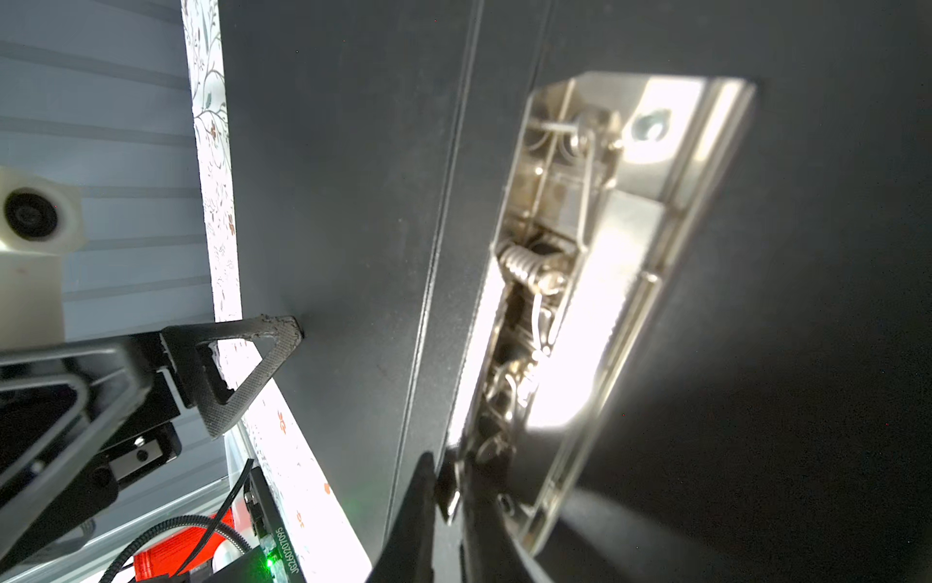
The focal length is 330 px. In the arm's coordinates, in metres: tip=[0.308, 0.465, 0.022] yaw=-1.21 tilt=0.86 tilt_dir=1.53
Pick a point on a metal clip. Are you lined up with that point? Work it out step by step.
Metal clip: at (579, 252)
Spot straight below the gripper: (457, 462)
Error right in the picture ≈ 0.035 m
Error up in the picture ≈ 0.061 m
Picture right, in the arm's axes = (cos(yaw), sin(yaw)) = (cos(-1.21), sin(-1.21)) = (0.353, -0.936)
Picture up, in the arm's axes = (-sin(yaw), cos(yaw)) = (0.936, 0.353)
Move = error right · picture right + error up · picture up = 0.035 · (0.353, -0.936) + 0.061 · (0.936, 0.353) = (0.069, -0.011) m
New position = tip + move = (0.308, 0.465) + (0.069, -0.011) = (0.377, 0.454) m
Length of the move = √(0.069² + (-0.011)²) = 0.070 m
Lined up (within 0.02 m)? 0.070 ≥ 0.02, so no
